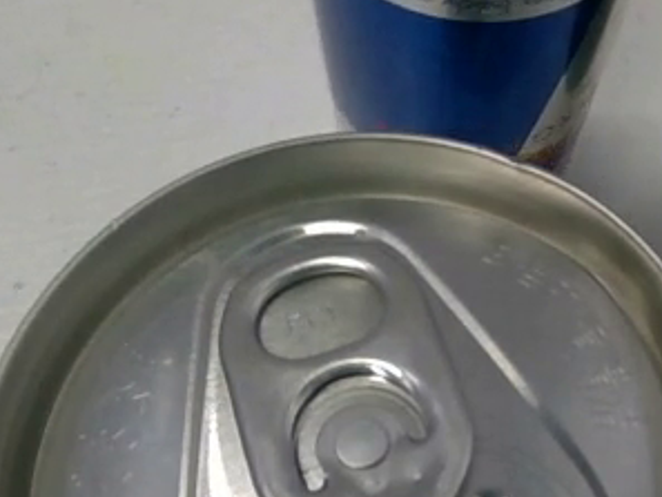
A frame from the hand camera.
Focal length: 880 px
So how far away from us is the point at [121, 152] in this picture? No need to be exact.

I'd estimate 0.24 m.

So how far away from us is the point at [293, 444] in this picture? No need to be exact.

I'd estimate 0.08 m.

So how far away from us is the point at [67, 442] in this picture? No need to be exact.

I'd estimate 0.09 m.

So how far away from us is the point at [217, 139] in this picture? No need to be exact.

I'd estimate 0.24 m.

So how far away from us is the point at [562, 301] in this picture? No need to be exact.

I'd estimate 0.09 m.

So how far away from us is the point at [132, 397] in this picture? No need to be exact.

I'd estimate 0.09 m.

